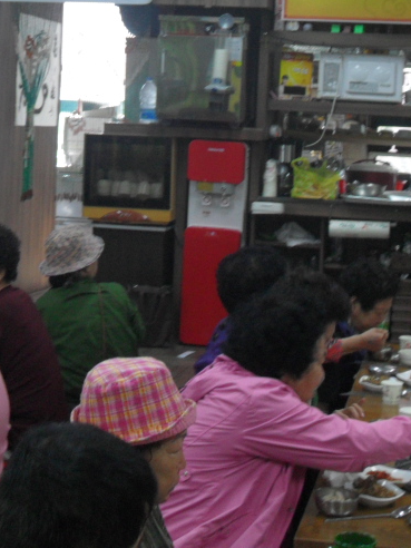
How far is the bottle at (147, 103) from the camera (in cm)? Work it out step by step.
Opposite edges: (148, 77), (148, 123)
True span ≈ 27.1 cm
Apparent span = 123 - 77 = 46 px
Focal length ≈ 1150 px
Distance = focal length × true span / apparent span = 1150 × 27.1 / 46 = 677.5 cm
